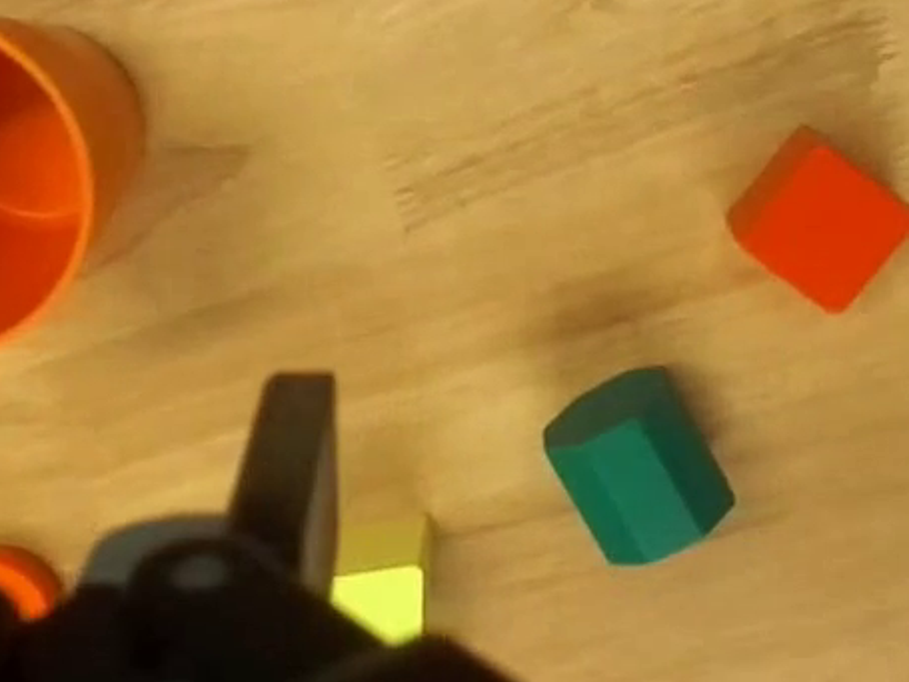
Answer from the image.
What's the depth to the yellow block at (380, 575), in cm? It's roughly 38.2 centimetres from the lens.
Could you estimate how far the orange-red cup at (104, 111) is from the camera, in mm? Looks like 341 millimetres.
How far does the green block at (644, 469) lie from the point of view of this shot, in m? Somewhere near 0.368 metres.
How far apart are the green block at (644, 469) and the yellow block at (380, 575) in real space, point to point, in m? Just about 0.075 metres.
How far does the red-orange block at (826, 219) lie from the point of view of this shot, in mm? Looks like 359 millimetres.
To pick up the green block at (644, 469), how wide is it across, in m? I'd say 0.039 metres.
